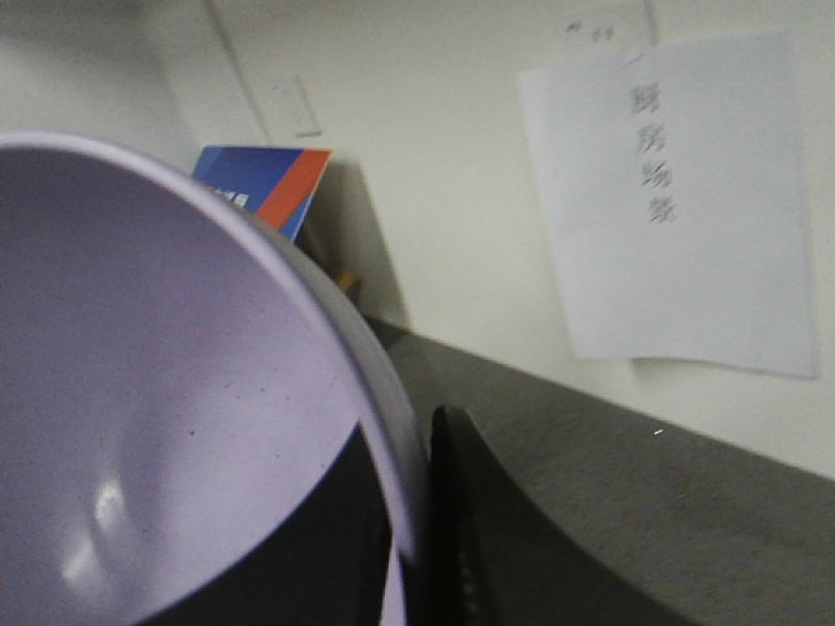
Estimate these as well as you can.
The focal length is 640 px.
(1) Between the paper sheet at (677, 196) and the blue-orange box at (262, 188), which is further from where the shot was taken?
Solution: the blue-orange box
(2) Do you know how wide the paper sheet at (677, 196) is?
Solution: 24.6 cm
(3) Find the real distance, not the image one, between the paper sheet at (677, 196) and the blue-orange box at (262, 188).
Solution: 66.9 cm
